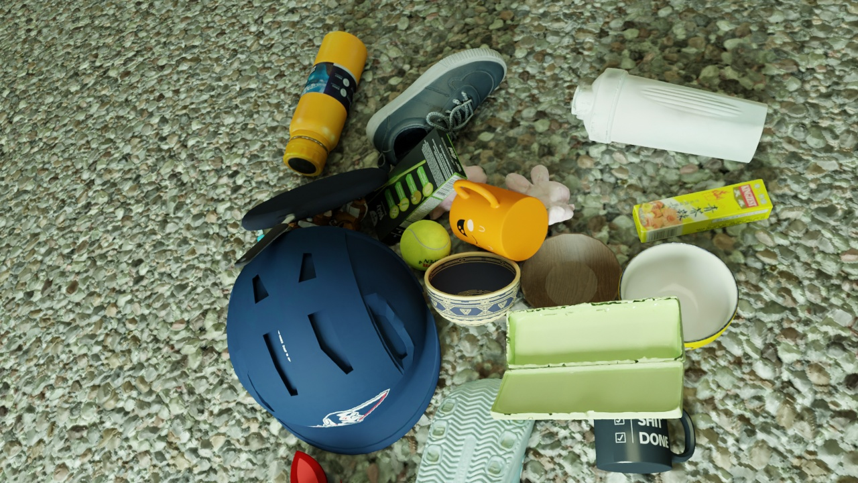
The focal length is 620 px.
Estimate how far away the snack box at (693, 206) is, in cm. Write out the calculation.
Edges: (635, 225), (770, 197)
Actual size ~ 16.3 cm
Size in the image = sqrt((770 - 635)**2 + (225 - 197)**2) = 138 px
Distance = focal length * actual size / size in the image = 620 * 16.3 / 138 = 73.2 cm
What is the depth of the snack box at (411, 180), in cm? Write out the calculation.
Edges: (372, 229), (454, 148)
Actual size ~ 15.3 cm
Size in the image = sqrt((454 - 372)**2 + (229 - 148)**2) = 115 px
Distance = focal length * actual size / size in the image = 620 * 15.3 / 115 = 82.5 cm
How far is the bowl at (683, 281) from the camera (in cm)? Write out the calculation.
Edges: (637, 254), (729, 325)
Actual size ~ 12.6 cm
Size in the image = sqrt((729 - 637)**2 + (325 - 254)**2) = 116 px
Distance = focal length * actual size / size in the image = 620 * 12.6 / 116 = 67.3 cm
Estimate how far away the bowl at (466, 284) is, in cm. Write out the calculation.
Edges: (425, 288), (519, 288)
Actual size ~ 11.2 cm
Size in the image = 519 - 425 = 94 px
Distance = focal length * actual size / size in the image = 620 * 11.2 / 94 = 73.9 cm
